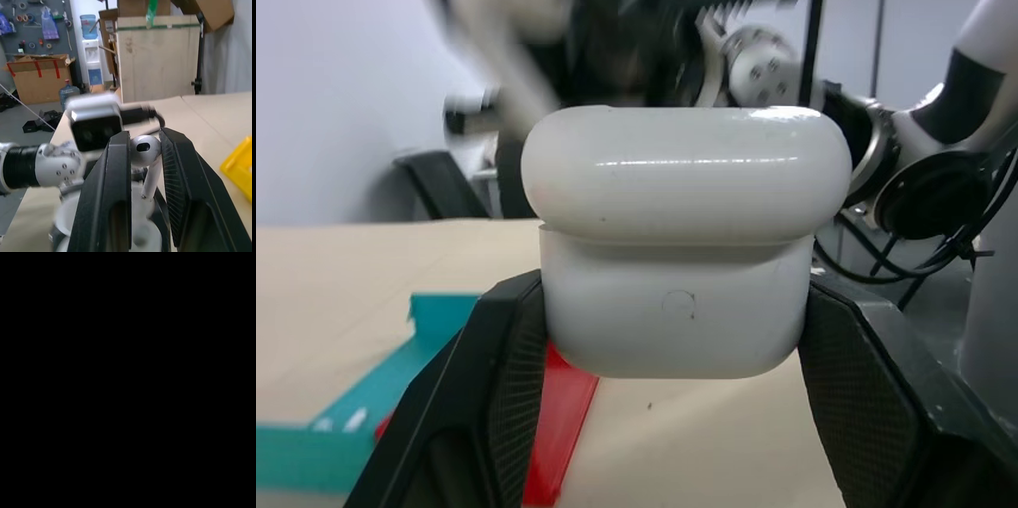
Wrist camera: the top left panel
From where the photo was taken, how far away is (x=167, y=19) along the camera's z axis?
3.164 ft

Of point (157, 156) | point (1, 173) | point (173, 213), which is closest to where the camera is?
point (173, 213)

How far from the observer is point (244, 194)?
27.9 cm

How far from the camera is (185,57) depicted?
1045 millimetres

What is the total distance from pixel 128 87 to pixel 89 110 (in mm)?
926

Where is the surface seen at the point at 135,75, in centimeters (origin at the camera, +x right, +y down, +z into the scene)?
(5.1, -25.5, 105.9)

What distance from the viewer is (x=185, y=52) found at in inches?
40.76

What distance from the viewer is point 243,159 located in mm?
302

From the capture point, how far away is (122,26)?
95.9 centimetres

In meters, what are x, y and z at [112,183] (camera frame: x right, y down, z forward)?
(-0.004, 0.017, 0.063)

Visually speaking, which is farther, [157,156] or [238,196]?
[238,196]

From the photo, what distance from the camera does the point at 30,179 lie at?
0.27 metres

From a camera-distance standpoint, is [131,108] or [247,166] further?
[247,166]

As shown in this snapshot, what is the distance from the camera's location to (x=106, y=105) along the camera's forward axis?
179mm

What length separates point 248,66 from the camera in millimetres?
979

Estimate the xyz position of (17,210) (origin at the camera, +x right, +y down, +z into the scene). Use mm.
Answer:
(-160, 126, 314)

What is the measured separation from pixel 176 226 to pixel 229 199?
20 millimetres

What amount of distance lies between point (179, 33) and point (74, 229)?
108.8 cm

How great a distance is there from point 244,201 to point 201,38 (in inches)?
36.87

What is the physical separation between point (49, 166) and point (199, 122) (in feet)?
1.37

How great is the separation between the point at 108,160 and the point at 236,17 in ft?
4.04

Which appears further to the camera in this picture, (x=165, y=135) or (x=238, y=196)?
(x=238, y=196)

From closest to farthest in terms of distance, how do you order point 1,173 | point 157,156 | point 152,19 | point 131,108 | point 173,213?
point 173,213 → point 157,156 → point 131,108 → point 1,173 → point 152,19
